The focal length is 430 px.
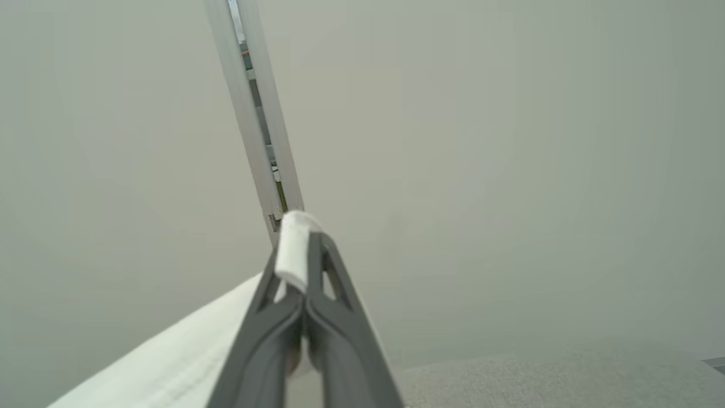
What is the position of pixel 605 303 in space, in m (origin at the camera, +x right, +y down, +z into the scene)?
(0.446, 0.185, 0.869)

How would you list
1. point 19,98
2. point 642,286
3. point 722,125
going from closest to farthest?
point 19,98
point 722,125
point 642,286

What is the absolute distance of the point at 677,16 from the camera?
2.359 ft

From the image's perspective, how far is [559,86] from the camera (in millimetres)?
745

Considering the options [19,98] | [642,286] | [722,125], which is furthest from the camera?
[642,286]

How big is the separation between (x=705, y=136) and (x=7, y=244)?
128.8cm

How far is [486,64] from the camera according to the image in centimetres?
73.0

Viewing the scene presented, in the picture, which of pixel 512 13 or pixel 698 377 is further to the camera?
pixel 512 13

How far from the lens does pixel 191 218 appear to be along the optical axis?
2.565 ft

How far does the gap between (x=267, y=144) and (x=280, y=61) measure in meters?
0.144

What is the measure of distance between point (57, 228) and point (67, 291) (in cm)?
14.3

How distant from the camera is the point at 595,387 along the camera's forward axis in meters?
0.426

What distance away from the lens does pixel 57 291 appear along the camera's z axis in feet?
2.637

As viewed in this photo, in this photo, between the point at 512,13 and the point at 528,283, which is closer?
the point at 512,13

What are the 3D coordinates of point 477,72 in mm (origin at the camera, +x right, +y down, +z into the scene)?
(182, -211, 733)

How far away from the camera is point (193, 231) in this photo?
0.789 m

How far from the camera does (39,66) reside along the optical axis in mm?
678

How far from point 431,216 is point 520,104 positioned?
0.232m

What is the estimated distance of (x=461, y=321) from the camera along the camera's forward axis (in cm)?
87.3

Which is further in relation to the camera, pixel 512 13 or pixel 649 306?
pixel 649 306

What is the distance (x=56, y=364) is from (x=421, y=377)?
0.860 metres

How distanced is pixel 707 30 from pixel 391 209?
54.8cm

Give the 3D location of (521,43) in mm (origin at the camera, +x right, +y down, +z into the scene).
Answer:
(245, -252, 723)
